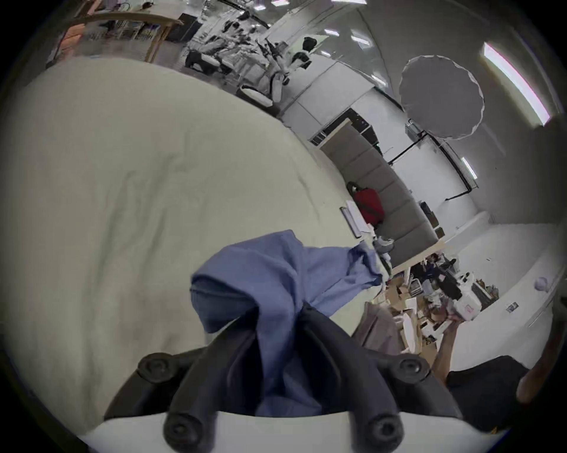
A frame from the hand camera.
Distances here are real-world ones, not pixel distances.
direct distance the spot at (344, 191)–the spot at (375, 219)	10 in
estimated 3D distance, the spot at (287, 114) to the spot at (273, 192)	131 in
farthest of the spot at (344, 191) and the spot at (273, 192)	the spot at (344, 191)
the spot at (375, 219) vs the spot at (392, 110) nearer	the spot at (375, 219)
